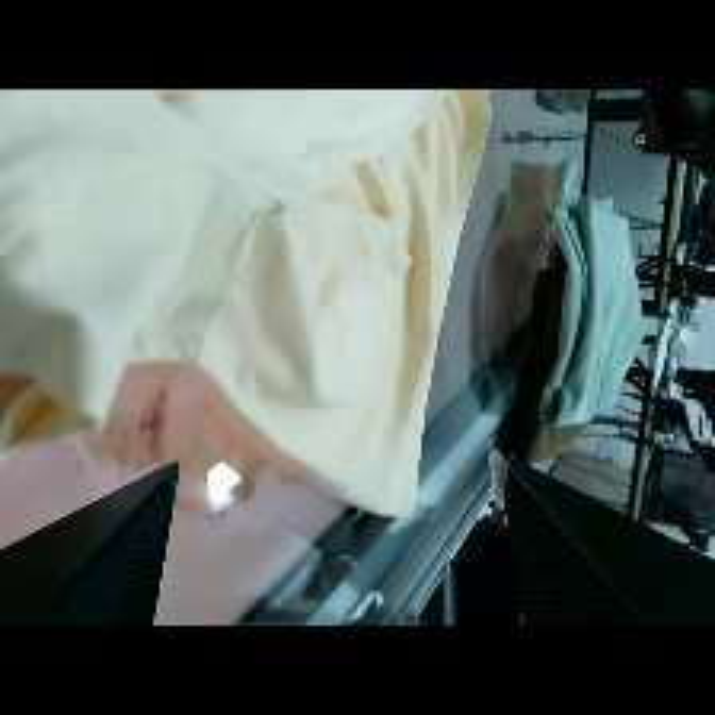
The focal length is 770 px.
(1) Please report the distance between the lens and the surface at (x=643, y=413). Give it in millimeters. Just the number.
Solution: 2724
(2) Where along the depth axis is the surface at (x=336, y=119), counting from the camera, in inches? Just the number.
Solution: 17.3
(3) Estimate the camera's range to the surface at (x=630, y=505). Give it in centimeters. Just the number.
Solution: 300.5
